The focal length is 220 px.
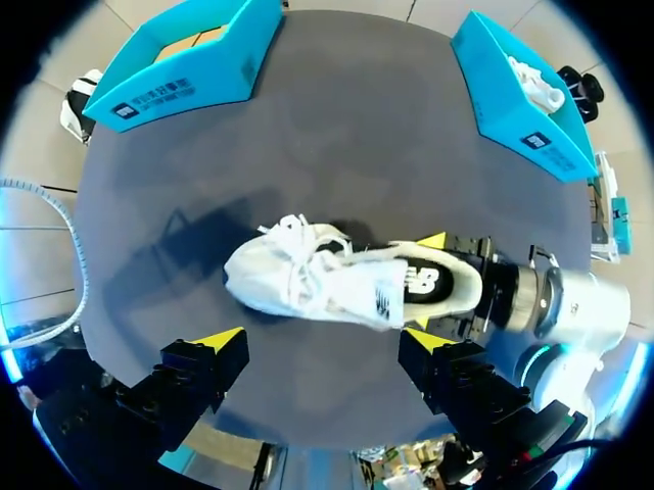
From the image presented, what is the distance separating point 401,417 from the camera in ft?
0.979

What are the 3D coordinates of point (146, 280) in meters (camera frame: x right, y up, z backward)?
(-0.321, -0.054, -0.289)

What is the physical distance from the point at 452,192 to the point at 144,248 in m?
0.524

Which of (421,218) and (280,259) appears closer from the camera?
(280,259)

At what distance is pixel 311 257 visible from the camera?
0.205 meters

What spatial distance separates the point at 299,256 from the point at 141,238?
12.49 inches

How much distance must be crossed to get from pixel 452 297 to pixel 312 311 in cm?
16.5

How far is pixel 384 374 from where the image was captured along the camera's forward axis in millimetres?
294

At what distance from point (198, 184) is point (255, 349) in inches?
10.58

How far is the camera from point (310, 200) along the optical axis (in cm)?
28.4

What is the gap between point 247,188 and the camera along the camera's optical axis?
282mm

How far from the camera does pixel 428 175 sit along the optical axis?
0.282 metres

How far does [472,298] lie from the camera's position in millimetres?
177

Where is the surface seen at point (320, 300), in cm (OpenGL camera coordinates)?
(-0.4, -4.6, -19.3)

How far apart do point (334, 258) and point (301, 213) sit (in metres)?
0.114

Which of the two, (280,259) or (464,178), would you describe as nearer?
(280,259)

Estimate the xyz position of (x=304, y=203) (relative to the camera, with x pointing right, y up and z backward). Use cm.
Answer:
(-2.8, 6.2, -28.4)

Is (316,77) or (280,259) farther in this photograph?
(316,77)

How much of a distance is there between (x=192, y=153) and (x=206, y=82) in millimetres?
122

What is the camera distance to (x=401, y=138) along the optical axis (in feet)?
0.916

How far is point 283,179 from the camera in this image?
0.282 m
